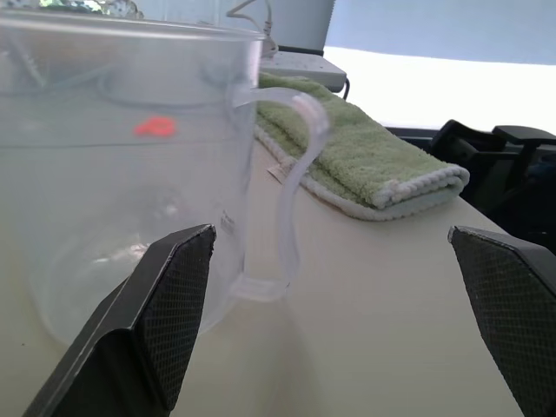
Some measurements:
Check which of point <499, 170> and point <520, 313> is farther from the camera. Point <499, 170>
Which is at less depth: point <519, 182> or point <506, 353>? Point <506, 353>
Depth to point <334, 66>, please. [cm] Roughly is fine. 54 centimetres
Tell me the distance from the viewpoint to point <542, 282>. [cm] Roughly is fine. 7 centimetres
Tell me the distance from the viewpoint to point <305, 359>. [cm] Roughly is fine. 15 centimetres
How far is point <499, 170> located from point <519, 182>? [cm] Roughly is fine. 8 centimetres
